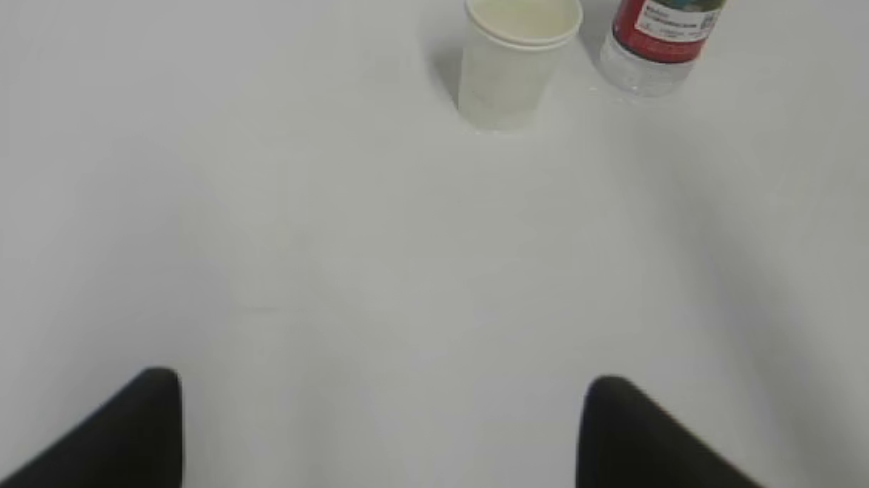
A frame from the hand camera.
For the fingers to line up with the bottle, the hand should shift 7.3 in right.
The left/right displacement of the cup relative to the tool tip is 3.1 in right.
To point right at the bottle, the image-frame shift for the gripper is up.
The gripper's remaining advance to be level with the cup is 13.6 in.
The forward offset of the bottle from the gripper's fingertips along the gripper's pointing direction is 15.4 in.
